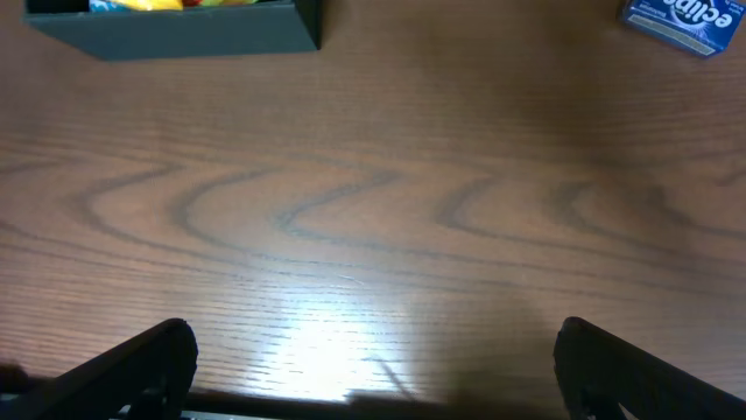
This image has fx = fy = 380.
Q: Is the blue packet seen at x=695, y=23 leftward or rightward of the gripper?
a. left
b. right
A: b
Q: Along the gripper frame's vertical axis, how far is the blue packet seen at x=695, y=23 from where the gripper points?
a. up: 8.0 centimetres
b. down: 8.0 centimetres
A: a
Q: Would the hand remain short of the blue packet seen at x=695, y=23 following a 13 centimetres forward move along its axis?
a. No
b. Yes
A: b
